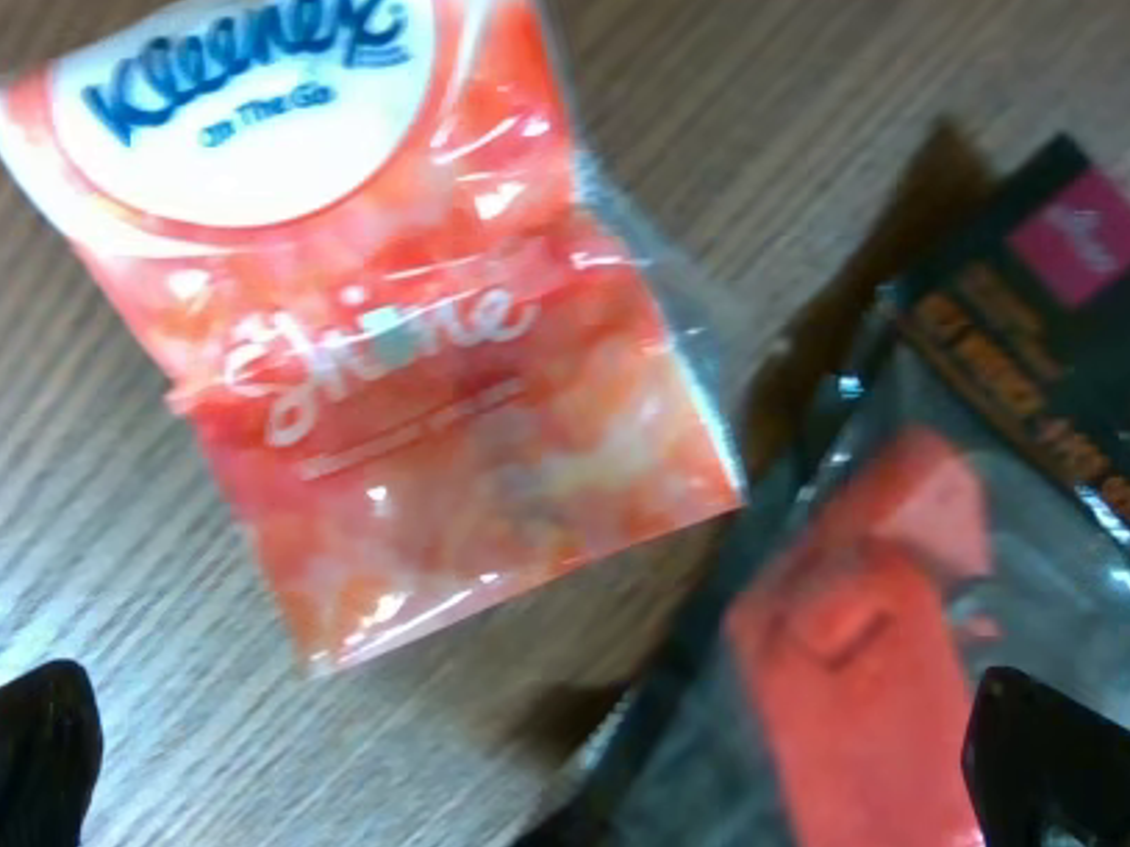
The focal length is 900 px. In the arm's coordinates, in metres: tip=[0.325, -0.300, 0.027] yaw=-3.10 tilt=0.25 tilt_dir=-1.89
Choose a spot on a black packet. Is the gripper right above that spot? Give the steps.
Black packet: pixel (1098, 409)
Going straight down, the gripper lands at: (511, 574)
Error right in the picture ~ 0.077 m
Error up in the picture ~ 0.026 m
Picture right, in the arm's axes = (cos(yaw), sin(yaw)) = (cos(-3.10), sin(-3.10)) = (-0.999, -0.042)
Picture up, in the arm's axes = (-sin(yaw), cos(yaw)) = (0.042, -0.999)
Move = error right * picture right + error up * picture up = 0.077 * (-0.999, -0.042) + 0.026 * (0.042, -0.999) = (-0.076, -0.029) m
Goal = tip + move = (0.325, -0.300) + (-0.076, -0.029) = (0.249, -0.329) m
Distance to move = sqrt((-0.076)**2 + (-0.029)**2) = 0.081 m
Lined up (within 0.02 m)? 0.081 >= 0.02, so no
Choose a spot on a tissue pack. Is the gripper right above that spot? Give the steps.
Tissue pack: pixel (370, 270)
Going straight down, the gripper lands at: (511, 574)
Error right in the picture ~ -0.016 m
Error up in the picture ~ 0.046 m
Picture right, in the arm's axes = (cos(yaw), sin(yaw)) = (cos(-3.10), sin(-3.10)) = (-0.999, -0.042)
Picture up, in the arm's axes = (-sin(yaw), cos(yaw)) = (0.042, -0.999)
Move = error right * picture right + error up * picture up = -0.016 * (-0.999, -0.042) + 0.046 * (0.042, -0.999) = (0.018, -0.045) m
Goal = tip + move = (0.325, -0.300) + (0.018, -0.045) = (0.343, -0.345) m
Distance to move = sqrt(0.018**2 + (-0.045)**2) = 0.048 m
Lined up (within 0.02 m)? 0.048 >= 0.02, so no
